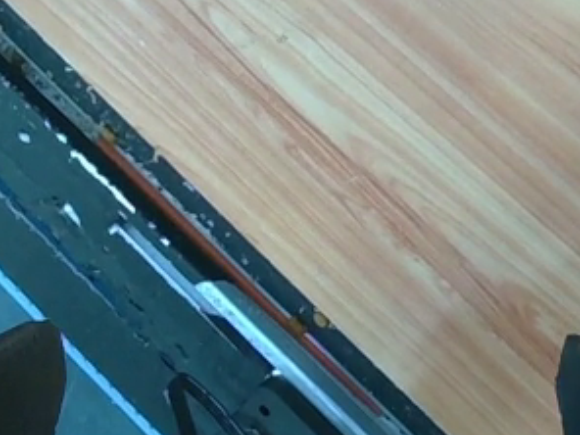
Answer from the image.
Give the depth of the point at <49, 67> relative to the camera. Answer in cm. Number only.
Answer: 42.1
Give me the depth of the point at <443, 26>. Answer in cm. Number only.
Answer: 26.6
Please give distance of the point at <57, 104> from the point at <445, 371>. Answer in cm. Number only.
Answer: 23.5
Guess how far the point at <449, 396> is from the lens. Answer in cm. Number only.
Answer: 32.9
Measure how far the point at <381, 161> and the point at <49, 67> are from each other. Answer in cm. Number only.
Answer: 19.9
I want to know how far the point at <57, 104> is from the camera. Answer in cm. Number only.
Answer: 42.8
